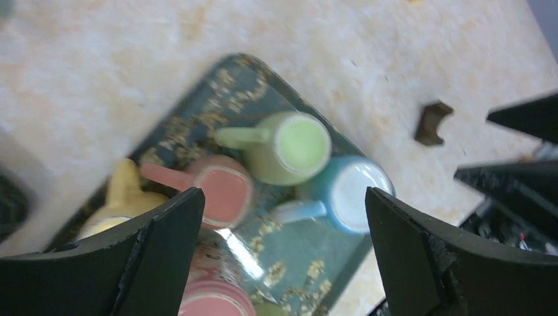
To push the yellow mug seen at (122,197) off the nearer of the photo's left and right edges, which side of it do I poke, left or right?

right

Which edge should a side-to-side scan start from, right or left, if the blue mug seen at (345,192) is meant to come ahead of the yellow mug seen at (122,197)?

right

